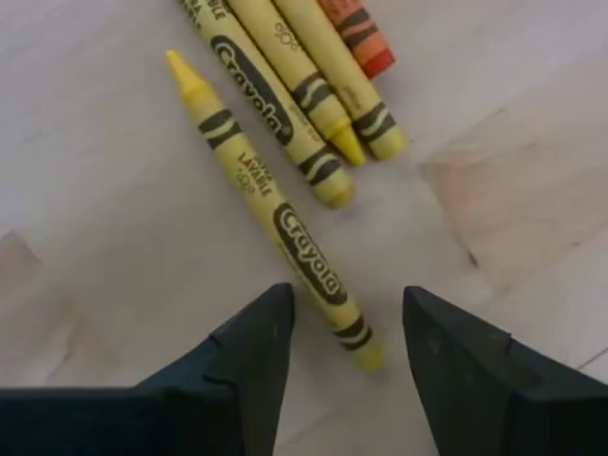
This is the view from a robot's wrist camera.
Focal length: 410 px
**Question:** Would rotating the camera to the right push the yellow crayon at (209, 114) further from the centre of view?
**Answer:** Yes

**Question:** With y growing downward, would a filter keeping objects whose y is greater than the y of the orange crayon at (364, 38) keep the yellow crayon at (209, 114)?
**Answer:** Yes

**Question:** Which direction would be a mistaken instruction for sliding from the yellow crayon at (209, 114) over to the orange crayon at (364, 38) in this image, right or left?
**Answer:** Left

